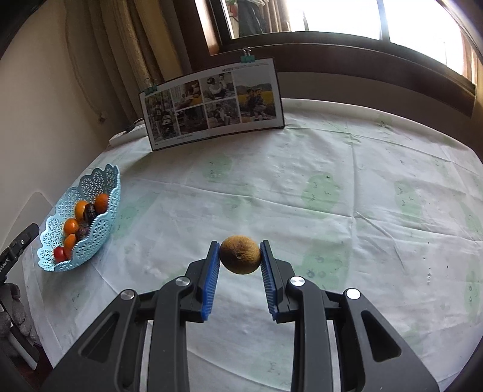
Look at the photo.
[request] Of the dark fruit near column 89, row 211 and the small brown fruit near column 240, row 257, is the small brown fruit near column 240, row 257 the one that isn't nearer the camera?
[reply] no
[request] To slide the dark fruit near column 89, row 211 until it touches the small brown fruit near column 240, row 257, which way, right or left, must the dark fruit near column 89, row 211 be pushed as seen in the image?
[reply] right
[request] If the dark fruit near column 89, row 211 tows the small brown fruit near column 240, row 257 behind it, which way is the pair heading in the image, left or right?
[reply] left
